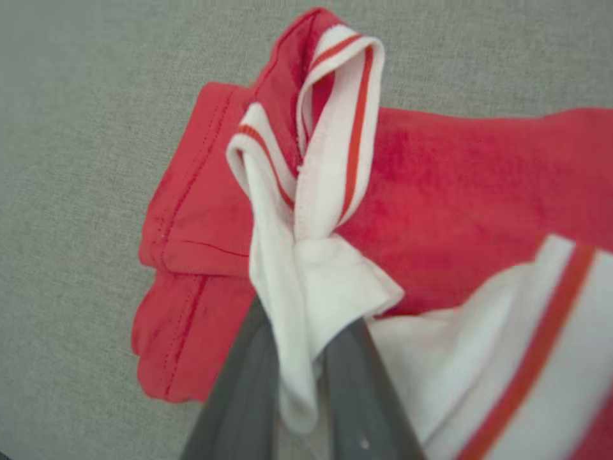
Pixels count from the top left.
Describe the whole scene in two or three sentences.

A red piece of clothing with white, red-striped trim lies bunched and folded on a plain grey surface. Dark gripper fingers reach in from the bottom of the view and appear to be at a bunched part of the white fabric. Another white section with a red stripe is blurred in the lower right corner.

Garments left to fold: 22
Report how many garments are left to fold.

There are 22 garments left to fold.

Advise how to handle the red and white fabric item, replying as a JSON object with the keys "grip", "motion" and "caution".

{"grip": "pinch a fold of the fabric firmly", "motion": "lift slowly and let the folds fall open", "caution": "avoid yanking, which could stretch the fabric or seams"}

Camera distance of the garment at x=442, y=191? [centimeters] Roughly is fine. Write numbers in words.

fourteen centimetres

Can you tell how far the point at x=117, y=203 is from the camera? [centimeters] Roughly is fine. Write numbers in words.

eighteen centimetres

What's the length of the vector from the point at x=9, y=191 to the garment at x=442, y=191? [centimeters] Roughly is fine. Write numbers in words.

twenty-seven centimetres

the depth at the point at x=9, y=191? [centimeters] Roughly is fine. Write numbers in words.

twenty centimetres

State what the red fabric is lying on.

A grey surface

